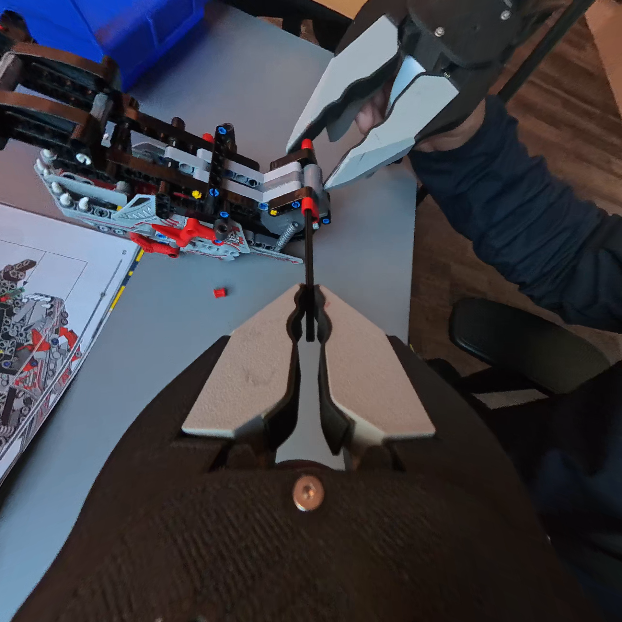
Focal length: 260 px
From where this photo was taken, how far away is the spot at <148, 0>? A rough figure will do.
The spot at <148, 0> lies at roughly 9 in from the camera.
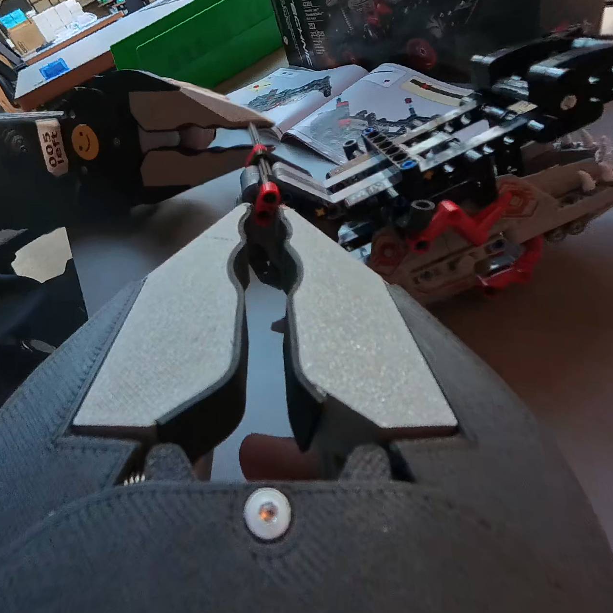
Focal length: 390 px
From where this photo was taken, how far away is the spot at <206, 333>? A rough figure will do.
The spot at <206, 333> lies at roughly 3 in from the camera.
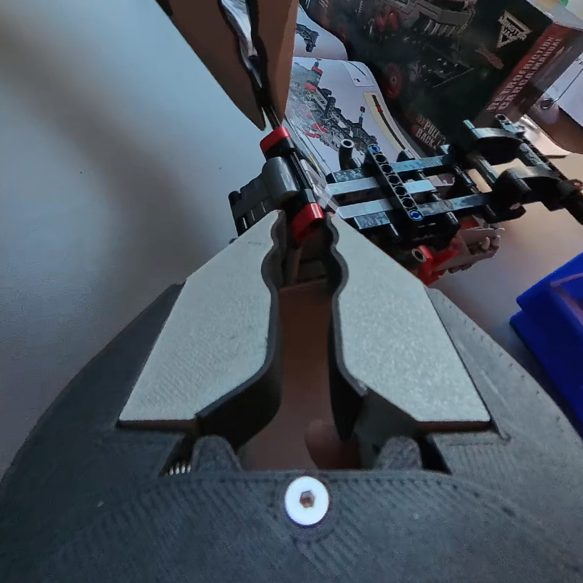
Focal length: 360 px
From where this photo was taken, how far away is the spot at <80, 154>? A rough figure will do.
The spot at <80, 154> lies at roughly 8 in from the camera.
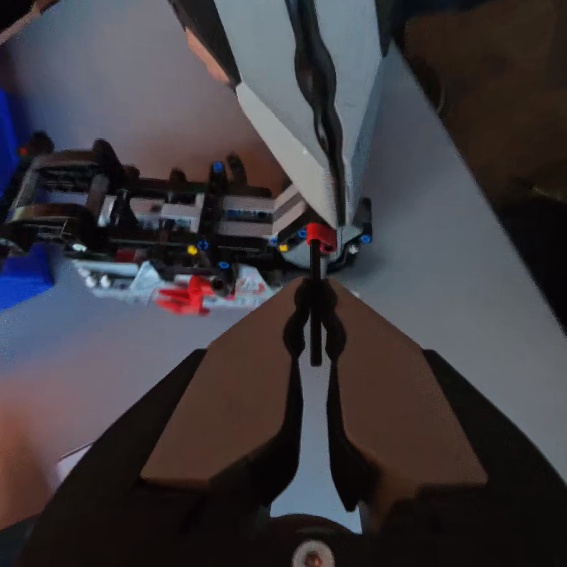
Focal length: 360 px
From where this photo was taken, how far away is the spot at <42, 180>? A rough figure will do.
The spot at <42, 180> lies at roughly 8 in from the camera.
